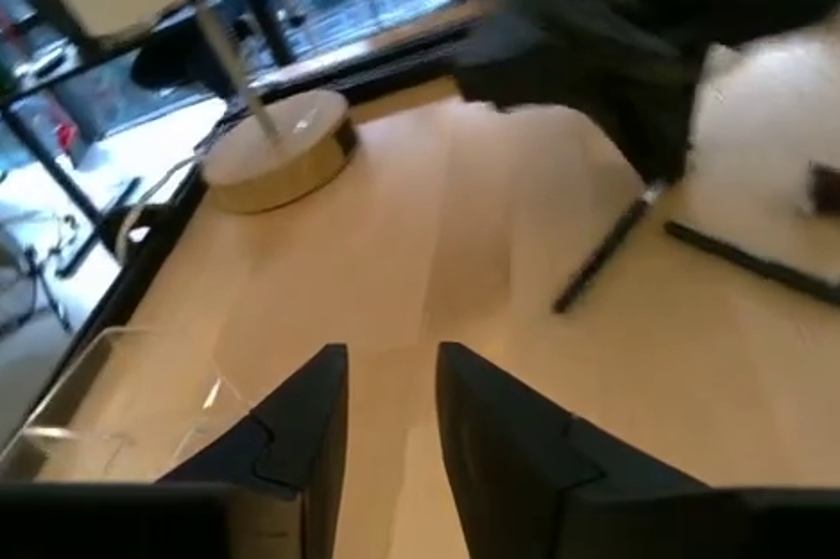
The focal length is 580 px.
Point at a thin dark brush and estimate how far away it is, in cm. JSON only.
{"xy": [833, 183], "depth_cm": 25.0}
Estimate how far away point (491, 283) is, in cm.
30.7
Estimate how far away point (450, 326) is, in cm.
29.8
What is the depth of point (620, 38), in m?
0.232
